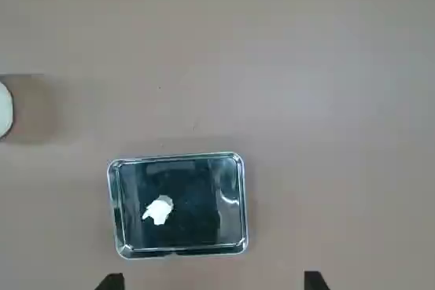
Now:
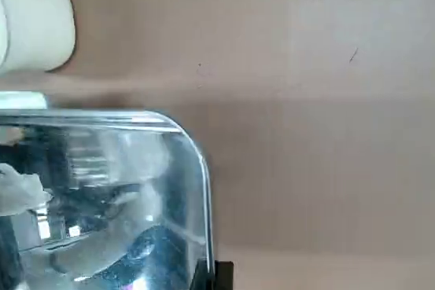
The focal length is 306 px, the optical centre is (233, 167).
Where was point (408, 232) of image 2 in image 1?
[250, 247]
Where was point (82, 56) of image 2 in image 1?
[17, 130]
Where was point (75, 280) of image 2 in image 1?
out of view
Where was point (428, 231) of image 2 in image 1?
[264, 245]
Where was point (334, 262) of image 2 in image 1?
[202, 274]
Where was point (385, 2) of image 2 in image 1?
[208, 95]
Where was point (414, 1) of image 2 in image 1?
[224, 95]
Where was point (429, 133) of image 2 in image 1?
[250, 174]
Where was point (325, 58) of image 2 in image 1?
[176, 128]
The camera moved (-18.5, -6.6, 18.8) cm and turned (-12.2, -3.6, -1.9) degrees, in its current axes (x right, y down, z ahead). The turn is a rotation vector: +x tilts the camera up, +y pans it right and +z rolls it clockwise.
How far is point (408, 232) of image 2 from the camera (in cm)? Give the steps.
In image 1: (250, 247)
Lens distortion: small
Corrected for the turn = (250, 247) rotated by (12.2, 3.6, 1.9) degrees = (267, 181)
Shift in x = 267 − 408 = -141 px
Pixels from centre = 267 − 233 = 34 px
Depth = (focal length × move right − pixels from centre × move ahead) ÷ shift = (306 × (-18.5) − 34 × 18.8) ÷ (-141) = (-5661 − 639.2) ÷ (-141) = -6300.2 ÷ (-141) = 44.7 cm
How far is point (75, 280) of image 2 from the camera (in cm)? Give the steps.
In image 1: out of view, so can't triangulate
Depth ≈ 22.1 cm
